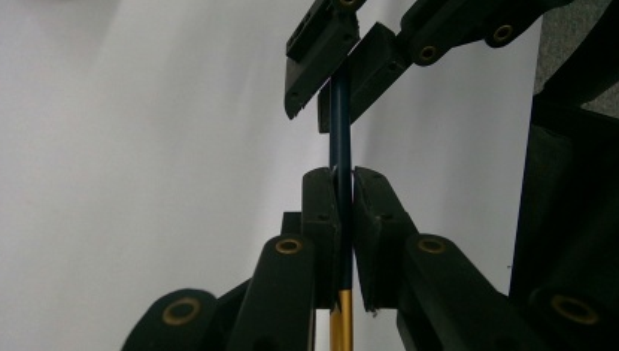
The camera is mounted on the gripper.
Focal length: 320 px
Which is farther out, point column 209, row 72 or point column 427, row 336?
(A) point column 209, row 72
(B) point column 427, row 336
(A)
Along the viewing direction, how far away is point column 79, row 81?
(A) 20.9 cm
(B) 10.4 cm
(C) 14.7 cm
(A)
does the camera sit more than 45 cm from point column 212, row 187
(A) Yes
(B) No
(B)
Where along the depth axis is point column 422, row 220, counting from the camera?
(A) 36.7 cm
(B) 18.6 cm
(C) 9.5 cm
(B)
